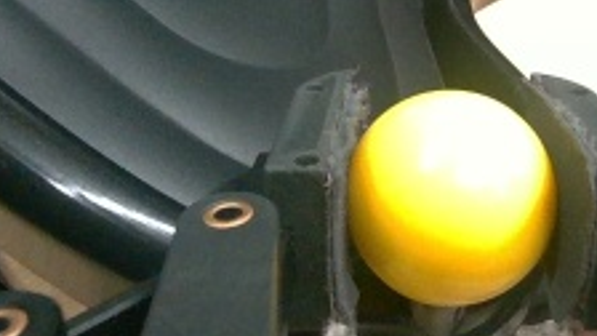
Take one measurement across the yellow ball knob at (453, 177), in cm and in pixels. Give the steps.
True size ≈ 3.3 cm
Endpoints: (453, 92), (453, 305)
Size in pixels = 305 − 92 = 213 px
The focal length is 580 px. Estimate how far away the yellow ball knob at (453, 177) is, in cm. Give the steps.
Depth = focal length × true size / size in pixels = 580 × 3.3 / 213 = 9.0 cm
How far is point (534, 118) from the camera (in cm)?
9.8
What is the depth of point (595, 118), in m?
0.088
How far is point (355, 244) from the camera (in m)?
0.089
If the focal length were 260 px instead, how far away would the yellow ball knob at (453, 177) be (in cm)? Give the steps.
Depth = focal length × true size / size in pixels = 260 × 3.3 / 213 = 4.0 cm
